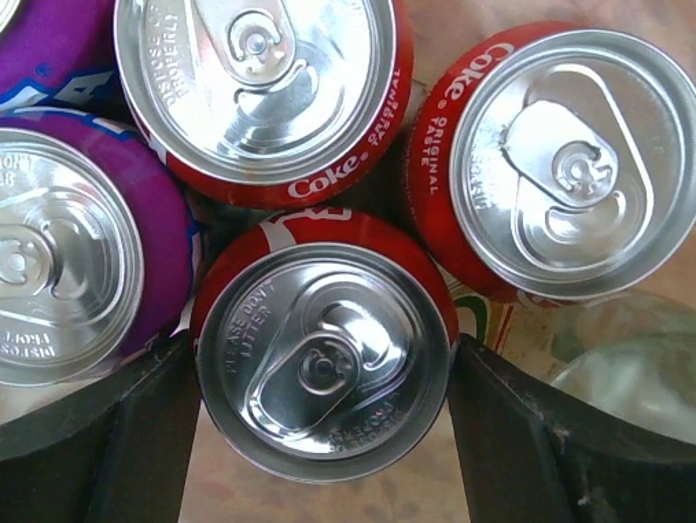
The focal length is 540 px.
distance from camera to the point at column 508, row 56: 11 cm
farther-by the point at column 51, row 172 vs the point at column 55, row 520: 4 cm
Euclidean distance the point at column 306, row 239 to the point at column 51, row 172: 5 cm
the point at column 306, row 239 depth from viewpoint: 11 cm
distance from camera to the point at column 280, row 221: 12 cm
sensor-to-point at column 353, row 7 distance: 10 cm
